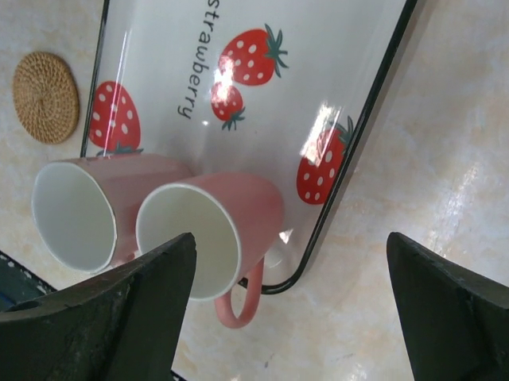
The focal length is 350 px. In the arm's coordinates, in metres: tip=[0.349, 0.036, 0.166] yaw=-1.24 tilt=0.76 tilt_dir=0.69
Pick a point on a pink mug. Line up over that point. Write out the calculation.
Pink mug: pixel (233, 214)
Spot straight below the gripper: (350, 189)
Offset right in the picture ≈ -0.055 m
Offset up in the picture ≈ -0.004 m
Picture right, in the arm's axes = (cos(yaw), sin(yaw)) = (cos(-1.24), sin(-1.24)) = (0.325, -0.946)
Picture up, in the arm's axes = (-sin(yaw), cos(yaw)) = (0.946, 0.325)
Move = offset right × picture right + offset up × picture up = -0.055 × (0.325, -0.946) + (-0.004) × (0.946, 0.325) = (-0.022, 0.051) m
Target = tip + move = (0.349, 0.036) + (-0.022, 0.051) = (0.327, 0.087) m
Distance to move = √((-0.022)² + 0.051²) = 0.056 m
Already lined up (within 0.02 m)? 0.056 ≥ 0.02, so no
